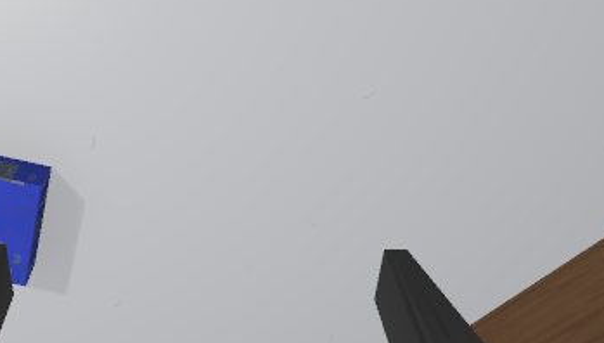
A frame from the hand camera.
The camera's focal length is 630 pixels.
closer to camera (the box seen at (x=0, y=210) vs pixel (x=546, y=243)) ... The box seen at (x=0, y=210).
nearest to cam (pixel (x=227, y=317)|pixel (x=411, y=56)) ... Pixel (x=411, y=56).
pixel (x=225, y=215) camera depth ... 37.8 centimeters.
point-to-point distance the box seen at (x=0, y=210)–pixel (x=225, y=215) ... 12.8 centimeters.
